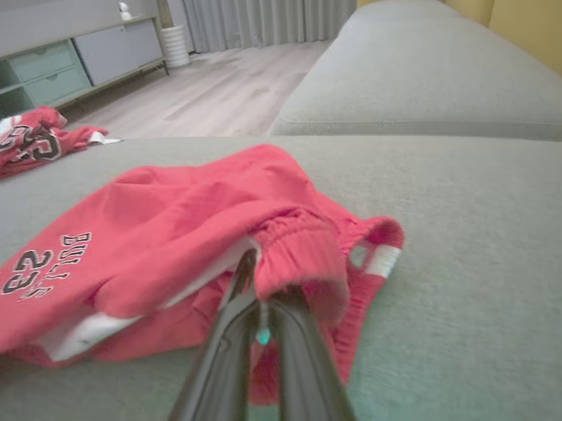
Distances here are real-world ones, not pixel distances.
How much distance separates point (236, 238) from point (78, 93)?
8.200 feet

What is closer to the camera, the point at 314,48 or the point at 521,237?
the point at 521,237

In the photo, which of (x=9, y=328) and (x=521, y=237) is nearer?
(x=9, y=328)

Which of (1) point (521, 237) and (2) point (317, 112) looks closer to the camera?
(1) point (521, 237)

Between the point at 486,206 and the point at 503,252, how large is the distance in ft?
0.162

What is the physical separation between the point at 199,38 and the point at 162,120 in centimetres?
256.1

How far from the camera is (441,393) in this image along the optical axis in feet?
0.424

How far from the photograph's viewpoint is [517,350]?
0.141 m

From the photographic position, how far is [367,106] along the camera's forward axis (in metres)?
0.531

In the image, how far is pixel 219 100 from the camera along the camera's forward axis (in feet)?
6.349

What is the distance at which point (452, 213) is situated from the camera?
22.2 cm

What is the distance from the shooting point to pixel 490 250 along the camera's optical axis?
0.190m

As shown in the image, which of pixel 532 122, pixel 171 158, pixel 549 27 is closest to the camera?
pixel 171 158

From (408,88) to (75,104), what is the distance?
8.864 ft

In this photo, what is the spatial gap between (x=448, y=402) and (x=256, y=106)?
1790 mm

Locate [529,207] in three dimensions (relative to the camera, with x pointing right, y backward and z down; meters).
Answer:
(0.185, -0.223, -0.002)

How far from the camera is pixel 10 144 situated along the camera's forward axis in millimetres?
392

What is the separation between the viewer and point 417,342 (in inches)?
5.82

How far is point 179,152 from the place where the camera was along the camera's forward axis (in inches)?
15.23

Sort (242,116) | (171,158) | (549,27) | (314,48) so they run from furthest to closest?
(314,48)
(242,116)
(549,27)
(171,158)

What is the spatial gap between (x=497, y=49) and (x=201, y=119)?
138.9 cm

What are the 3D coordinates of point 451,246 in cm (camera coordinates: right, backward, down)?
(11.3, -19.6, 2.4)

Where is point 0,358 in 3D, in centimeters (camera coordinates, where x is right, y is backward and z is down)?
(-18.7, -16.6, 9.8)
